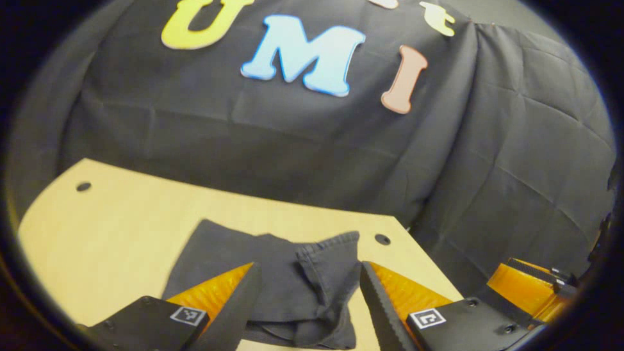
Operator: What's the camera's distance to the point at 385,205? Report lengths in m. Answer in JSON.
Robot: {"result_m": 0.812}
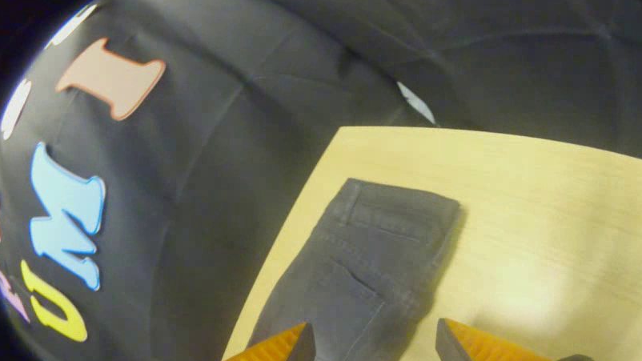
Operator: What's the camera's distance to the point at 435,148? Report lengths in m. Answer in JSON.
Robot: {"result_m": 0.277}
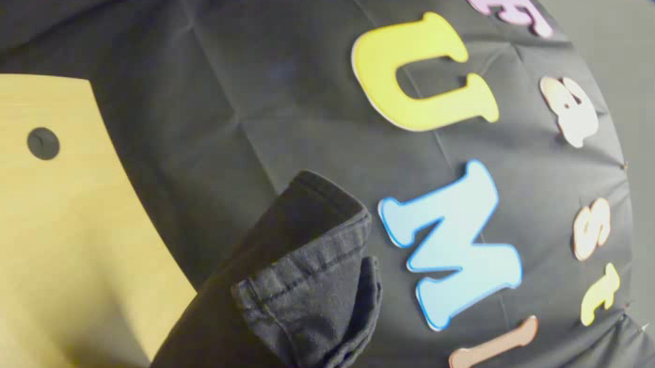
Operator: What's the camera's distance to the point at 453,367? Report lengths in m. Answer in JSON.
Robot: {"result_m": 0.654}
